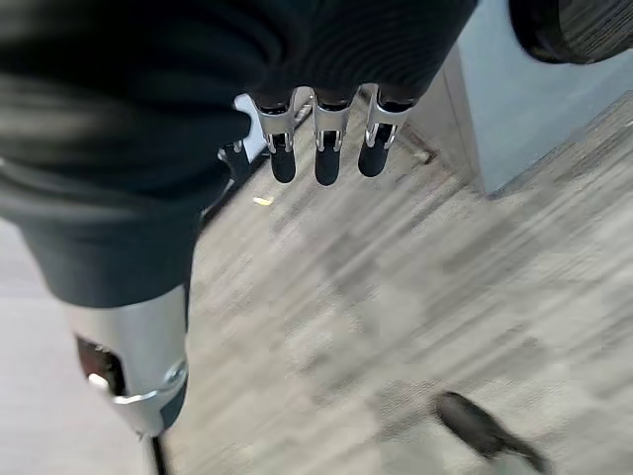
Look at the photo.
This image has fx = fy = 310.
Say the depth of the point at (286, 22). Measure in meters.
Approx. 0.060 metres
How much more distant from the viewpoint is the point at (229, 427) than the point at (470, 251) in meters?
Approx. 0.231 metres
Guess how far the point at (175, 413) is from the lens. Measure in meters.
Approx. 0.089 metres
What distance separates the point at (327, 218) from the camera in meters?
Approx. 0.770 metres
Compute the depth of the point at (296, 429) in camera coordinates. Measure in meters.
Approx. 0.710 metres
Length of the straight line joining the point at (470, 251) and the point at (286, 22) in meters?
Approx. 0.618 metres
